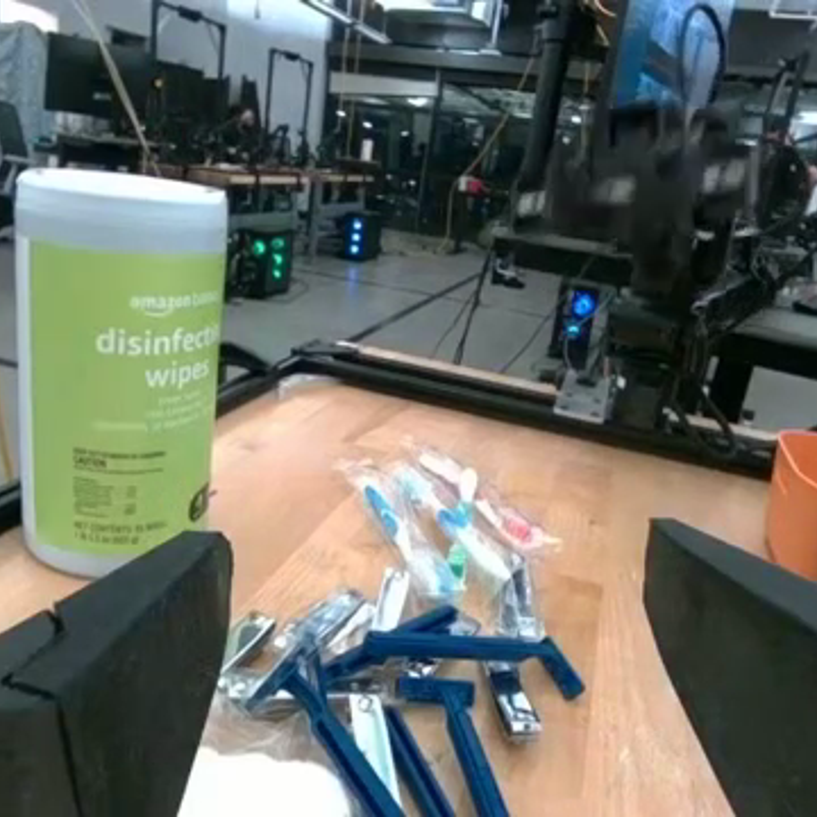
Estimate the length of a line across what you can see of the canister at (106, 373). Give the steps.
Real size ≈ 10.1 cm
Opposite edges: (19, 373), (216, 373)
Size in pixels = 216 - 19 = 197 px
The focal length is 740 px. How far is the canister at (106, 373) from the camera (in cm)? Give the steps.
Depth = focal length · real size / size in pixels = 740 · 10.1 / 197 = 37.9 cm
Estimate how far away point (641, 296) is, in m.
0.682
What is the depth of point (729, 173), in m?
0.517
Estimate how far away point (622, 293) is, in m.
0.709
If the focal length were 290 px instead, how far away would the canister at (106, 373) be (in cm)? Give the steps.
Depth = focal length · real size / size in pixels = 290 · 10.1 / 197 = 14.9 cm
